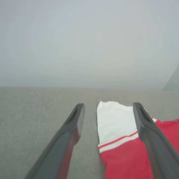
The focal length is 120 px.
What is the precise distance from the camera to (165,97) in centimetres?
39.0

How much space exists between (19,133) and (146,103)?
0.320m

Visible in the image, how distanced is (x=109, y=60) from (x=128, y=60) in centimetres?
8.9

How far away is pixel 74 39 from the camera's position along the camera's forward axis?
0.445m

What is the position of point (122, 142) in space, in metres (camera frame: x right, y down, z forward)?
(0.066, 0.107, 0.241)

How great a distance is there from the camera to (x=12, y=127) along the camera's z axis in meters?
0.265

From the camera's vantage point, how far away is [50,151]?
2.64 inches

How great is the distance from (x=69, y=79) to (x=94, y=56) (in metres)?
0.149

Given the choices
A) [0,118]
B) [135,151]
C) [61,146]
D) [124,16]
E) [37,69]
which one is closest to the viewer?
[61,146]

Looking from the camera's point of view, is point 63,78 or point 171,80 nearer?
point 63,78

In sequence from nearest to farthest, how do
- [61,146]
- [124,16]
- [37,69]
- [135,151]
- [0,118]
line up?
1. [61,146]
2. [135,151]
3. [0,118]
4. [124,16]
5. [37,69]

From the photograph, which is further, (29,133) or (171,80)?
(171,80)

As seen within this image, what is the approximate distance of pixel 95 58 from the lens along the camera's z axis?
1.647 feet

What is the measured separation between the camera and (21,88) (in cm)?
36.8

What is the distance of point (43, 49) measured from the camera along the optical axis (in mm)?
456

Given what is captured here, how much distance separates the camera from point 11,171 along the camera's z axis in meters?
0.206

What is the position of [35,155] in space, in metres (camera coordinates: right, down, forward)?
(-0.089, 0.111, 0.225)

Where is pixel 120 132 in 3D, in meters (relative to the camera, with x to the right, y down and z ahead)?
(0.068, 0.093, 0.260)

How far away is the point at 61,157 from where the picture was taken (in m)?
0.065

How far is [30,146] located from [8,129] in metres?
0.063

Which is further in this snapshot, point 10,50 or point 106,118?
point 10,50

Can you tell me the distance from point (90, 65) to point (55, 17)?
8.23 inches

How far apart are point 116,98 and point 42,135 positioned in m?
0.207
